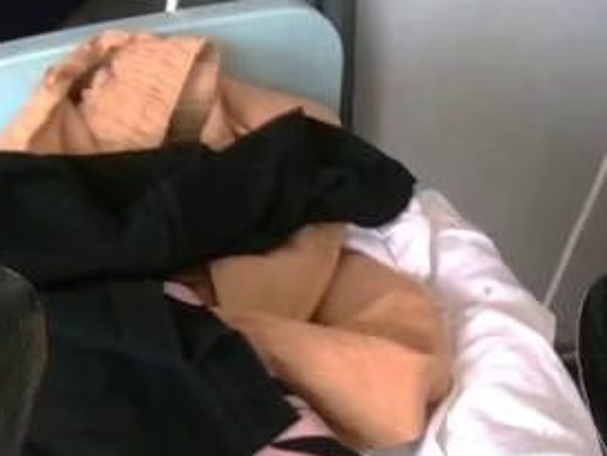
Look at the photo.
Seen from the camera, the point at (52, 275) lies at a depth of 13.8 in.
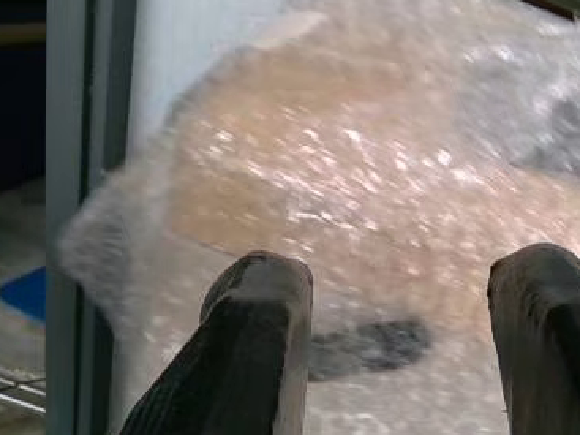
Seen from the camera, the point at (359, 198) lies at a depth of 7.8 in.
